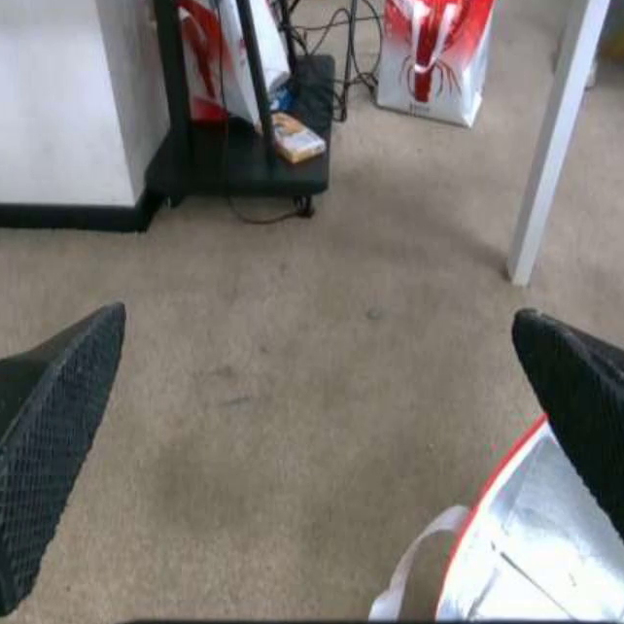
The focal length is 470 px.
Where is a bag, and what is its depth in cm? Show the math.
Pixel: (438, 6)
Edges: (385, 34), (487, 48)
Span in pixels = sqrt((487 - 385)^2 + (48 - 34)^2) = 103 px
True span ≈ 27.4 cm
Depth = focal length * true span / span in pixels = 470 * 27.4 / 103 = 125.0 cm
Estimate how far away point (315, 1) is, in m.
2.13
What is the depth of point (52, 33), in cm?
86.2
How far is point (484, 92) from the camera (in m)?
1.49
